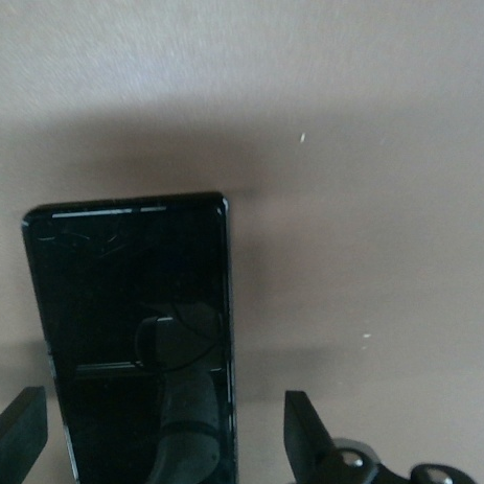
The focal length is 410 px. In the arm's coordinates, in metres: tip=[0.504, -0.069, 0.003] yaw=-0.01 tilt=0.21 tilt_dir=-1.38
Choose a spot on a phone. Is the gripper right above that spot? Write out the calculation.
Phone: at (132, 272)
Spot straight below the gripper: (169, 399)
Error right in the image ≈ -0.011 m
Error up in the image ≈ 0.056 m
Image right, in the arm's axes = (cos(yaw), sin(yaw)) = (cos(-0.01), sin(-0.01)) = (1.000, -0.010)
Image up, in the arm's axes = (-sin(yaw), cos(yaw)) = (0.010, 1.000)
Move = error right × image right + error up × image up = -0.011 × (1.000, -0.010) + 0.056 × (0.010, 1.000) = (-0.010, 0.056) m
New position = tip + move = (0.504, -0.069) + (-0.010, 0.056) = (0.494, -0.013) m
Distance to move = √((-0.010)² + 0.056²) = 0.057 m
Lined up (within 0.02 m)? 0.057 ≥ 0.02, so no
